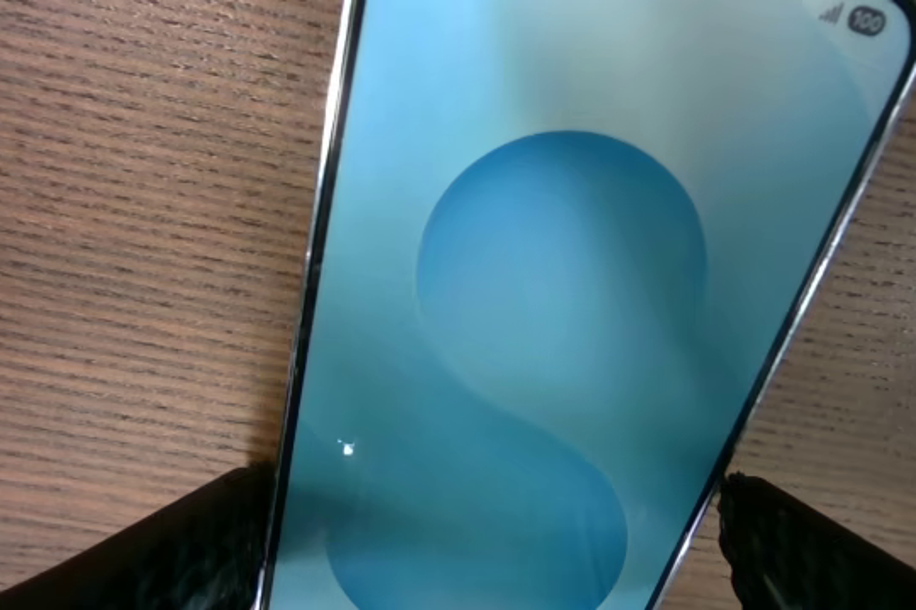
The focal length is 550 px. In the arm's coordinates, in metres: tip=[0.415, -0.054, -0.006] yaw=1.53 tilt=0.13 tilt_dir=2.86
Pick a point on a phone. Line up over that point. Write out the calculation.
Phone: at (599, 158)
Where the gripper would land: (499, 501)
Gap right in the picture ≈ 0.013 m
Gap up in the picture ≈ 0.059 m
Picture right, in the arm's axes = (cos(yaw), sin(yaw)) = (cos(1.53), sin(1.53)) = (0.041, 0.999)
Picture up, in the arm's axes = (-sin(yaw), cos(yaw)) = (-0.999, 0.041)
Move = gap right * picture right + gap up * picture up = 0.013 * (0.041, 0.999) + 0.059 * (-0.999, 0.041) = (-0.058, 0.015) m
Target = tip + move = (0.415, -0.054) + (-0.058, 0.015) = (0.357, -0.039) m
Length of the move = sqrt((-0.058)^2 + 0.015^2) = 0.060 m
Lined up before moving (within 0.02 m)? 0.060 >= 0.02, so no
